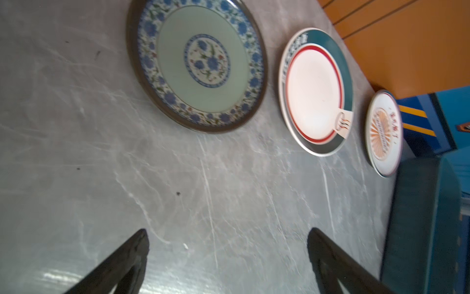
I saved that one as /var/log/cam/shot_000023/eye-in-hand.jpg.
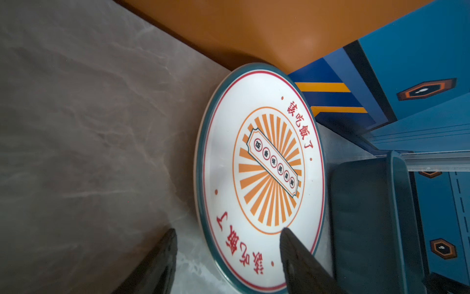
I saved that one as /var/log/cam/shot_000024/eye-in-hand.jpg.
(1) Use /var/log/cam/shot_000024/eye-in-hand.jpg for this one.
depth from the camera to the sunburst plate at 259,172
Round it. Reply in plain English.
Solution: Around 6 inches.
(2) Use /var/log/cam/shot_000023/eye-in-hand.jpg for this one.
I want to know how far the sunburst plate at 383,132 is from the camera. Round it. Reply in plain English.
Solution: Estimated at 15 inches.
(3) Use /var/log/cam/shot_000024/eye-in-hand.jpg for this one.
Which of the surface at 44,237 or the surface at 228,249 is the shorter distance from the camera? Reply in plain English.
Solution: I'd say the surface at 44,237.
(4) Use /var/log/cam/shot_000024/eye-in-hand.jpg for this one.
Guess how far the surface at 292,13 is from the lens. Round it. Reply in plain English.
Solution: Looks like 4 inches.
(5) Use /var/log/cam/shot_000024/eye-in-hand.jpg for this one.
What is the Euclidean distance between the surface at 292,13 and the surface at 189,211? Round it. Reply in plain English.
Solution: Roughly 6 inches in a straight line.
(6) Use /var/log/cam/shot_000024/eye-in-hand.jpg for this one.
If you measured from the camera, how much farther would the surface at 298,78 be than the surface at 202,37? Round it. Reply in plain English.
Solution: Estimated 2 inches.
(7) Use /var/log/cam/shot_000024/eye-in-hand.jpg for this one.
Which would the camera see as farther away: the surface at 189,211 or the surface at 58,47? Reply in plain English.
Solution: The surface at 189,211, I'd say.
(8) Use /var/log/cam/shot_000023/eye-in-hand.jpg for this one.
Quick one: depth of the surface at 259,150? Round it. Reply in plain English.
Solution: Maybe 9 inches.
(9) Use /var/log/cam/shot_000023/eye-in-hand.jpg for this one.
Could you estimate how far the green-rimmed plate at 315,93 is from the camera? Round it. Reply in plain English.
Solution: 11 inches from the camera.
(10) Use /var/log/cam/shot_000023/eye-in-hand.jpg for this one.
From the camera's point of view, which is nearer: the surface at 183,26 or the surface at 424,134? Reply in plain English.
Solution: The surface at 183,26, by the look of it.
